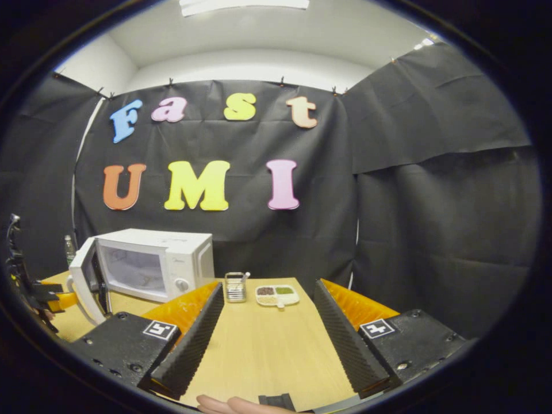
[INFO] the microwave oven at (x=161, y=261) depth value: 18.1 in
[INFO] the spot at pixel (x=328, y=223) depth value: 39.8 in
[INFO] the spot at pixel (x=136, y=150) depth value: 32.1 in
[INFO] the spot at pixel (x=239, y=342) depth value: 13.7 in
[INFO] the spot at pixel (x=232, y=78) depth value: 40.4 in
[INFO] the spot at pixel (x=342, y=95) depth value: 42.9 in
